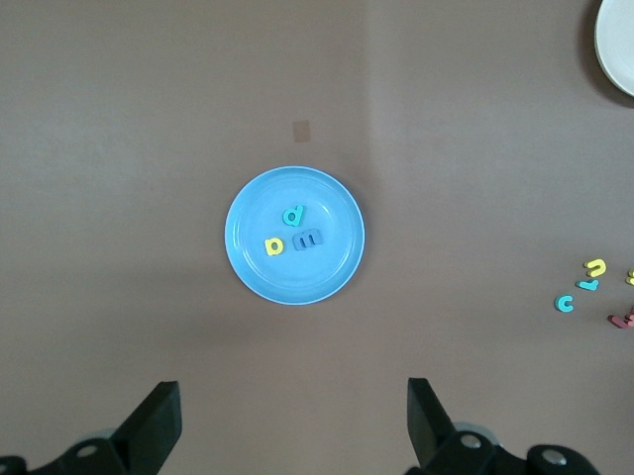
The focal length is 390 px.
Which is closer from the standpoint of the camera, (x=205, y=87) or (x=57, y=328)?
(x=205, y=87)

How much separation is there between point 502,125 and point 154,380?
651 millimetres

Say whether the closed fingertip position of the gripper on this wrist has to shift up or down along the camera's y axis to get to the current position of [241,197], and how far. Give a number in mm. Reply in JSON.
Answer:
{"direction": "up", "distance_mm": 125}

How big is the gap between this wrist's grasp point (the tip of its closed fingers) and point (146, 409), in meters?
0.061

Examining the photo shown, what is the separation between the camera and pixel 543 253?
56.3 centimetres

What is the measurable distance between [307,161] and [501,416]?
492 mm

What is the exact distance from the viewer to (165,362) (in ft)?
1.953

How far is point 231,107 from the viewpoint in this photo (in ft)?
1.806

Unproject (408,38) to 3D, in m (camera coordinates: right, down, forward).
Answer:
(0.124, -0.286, 0.535)

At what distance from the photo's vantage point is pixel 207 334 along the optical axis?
1.931 ft

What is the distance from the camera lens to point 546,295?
570 millimetres

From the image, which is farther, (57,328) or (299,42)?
(57,328)

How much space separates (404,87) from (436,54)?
2.46 inches

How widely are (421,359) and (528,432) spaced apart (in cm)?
20.9

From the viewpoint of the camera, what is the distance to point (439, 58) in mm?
537

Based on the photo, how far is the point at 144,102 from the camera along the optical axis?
552 mm

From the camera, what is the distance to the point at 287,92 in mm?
546

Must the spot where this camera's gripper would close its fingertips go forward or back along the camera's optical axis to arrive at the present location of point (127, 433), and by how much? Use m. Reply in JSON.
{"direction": "back", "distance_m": 0.050}

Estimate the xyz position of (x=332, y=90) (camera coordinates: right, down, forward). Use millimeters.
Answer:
(17, -215, 545)

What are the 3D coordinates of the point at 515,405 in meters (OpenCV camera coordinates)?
(0.303, 0.254, 0.590)

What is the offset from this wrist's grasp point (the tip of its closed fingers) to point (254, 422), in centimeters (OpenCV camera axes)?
(-9.4, 22.3, 43.9)

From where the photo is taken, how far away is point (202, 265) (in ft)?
1.892

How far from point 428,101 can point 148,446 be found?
1.773 ft

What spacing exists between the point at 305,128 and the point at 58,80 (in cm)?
36.5
